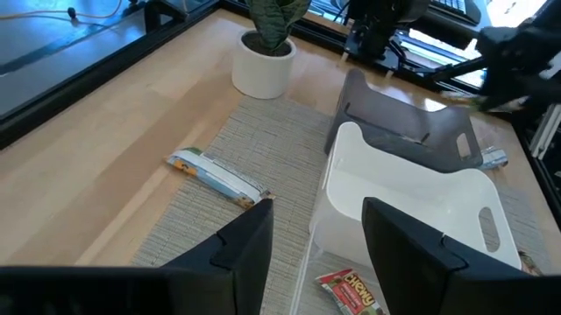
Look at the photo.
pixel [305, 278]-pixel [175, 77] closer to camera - pixel [305, 278]
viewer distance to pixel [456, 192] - 387 mm
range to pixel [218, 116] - 423 mm
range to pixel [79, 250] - 259 mm
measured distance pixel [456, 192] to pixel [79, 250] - 447 mm
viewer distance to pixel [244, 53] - 427 mm
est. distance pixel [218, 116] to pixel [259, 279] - 365 mm
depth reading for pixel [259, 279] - 84 mm
